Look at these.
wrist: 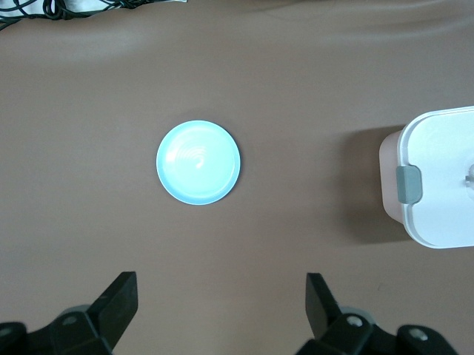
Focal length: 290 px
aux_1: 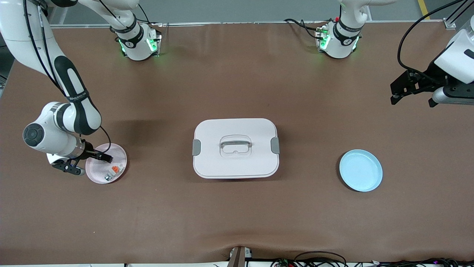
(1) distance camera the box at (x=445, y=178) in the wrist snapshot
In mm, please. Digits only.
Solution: 483
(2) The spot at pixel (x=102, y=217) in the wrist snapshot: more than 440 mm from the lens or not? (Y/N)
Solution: Y.
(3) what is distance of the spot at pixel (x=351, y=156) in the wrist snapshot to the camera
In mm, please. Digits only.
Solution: 637
